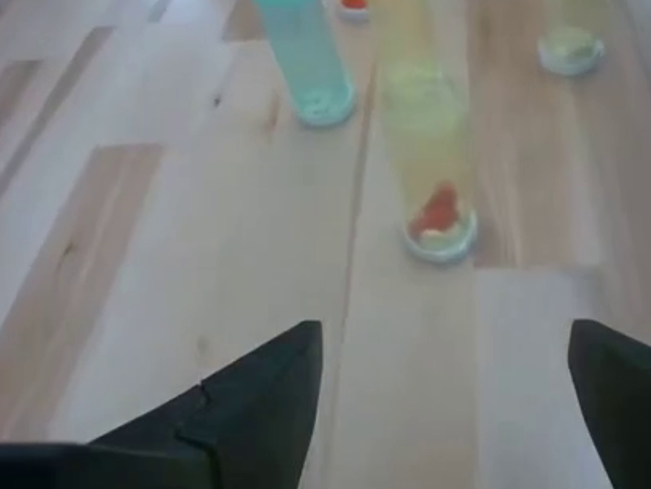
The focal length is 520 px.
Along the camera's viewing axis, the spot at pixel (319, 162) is 22cm out.
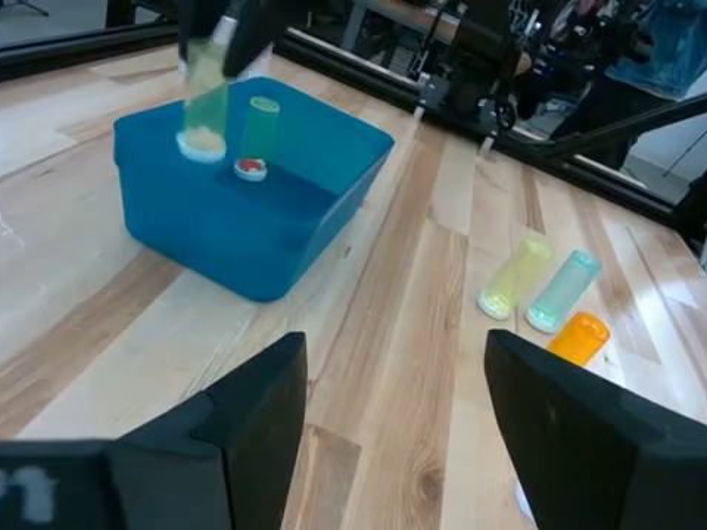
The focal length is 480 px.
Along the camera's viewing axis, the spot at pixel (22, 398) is 20cm out.
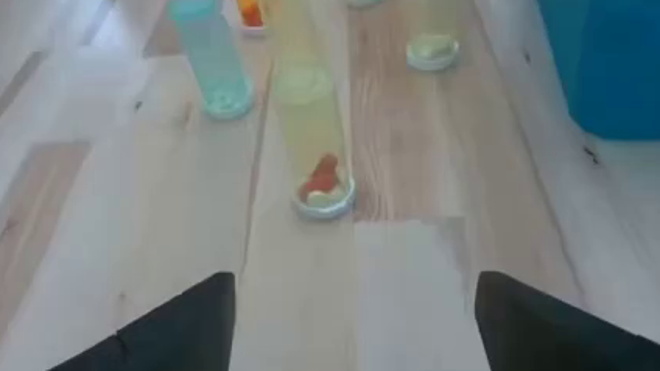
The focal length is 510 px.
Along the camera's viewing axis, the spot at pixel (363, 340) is 17cm out.
